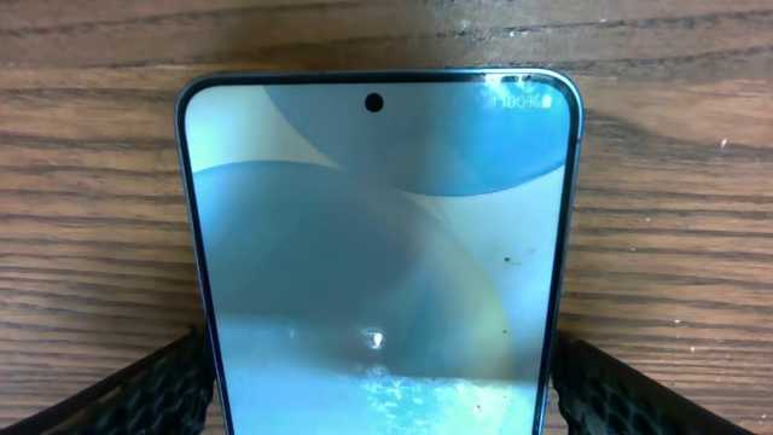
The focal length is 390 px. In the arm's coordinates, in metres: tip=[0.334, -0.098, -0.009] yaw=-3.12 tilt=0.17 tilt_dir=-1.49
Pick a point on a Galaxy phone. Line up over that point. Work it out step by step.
Galaxy phone: at (377, 243)
Where the gripper would land: (383, 356)
Gap right in the image ≈ -0.001 m
Gap up in the image ≈ 0.031 m
Image right, in the arm's axes = (cos(yaw), sin(yaw)) = (cos(-3.12), sin(-3.12)) = (-1.000, -0.022)
Image up, in the arm's axes = (-sin(yaw), cos(yaw)) = (0.022, -1.000)
Move = gap right × image right + gap up × image up = -0.001 × (-1.000, -0.022) + 0.031 × (0.022, -1.000) = (0.002, -0.031) m
Goal = tip + move = (0.334, -0.098) + (0.002, -0.031) = (0.336, -0.129) m
Length of the move = √(0.002² + (-0.031)²) = 0.031 m
Already lined up (within 0.02 m)? 0.031 ≥ 0.02, so no
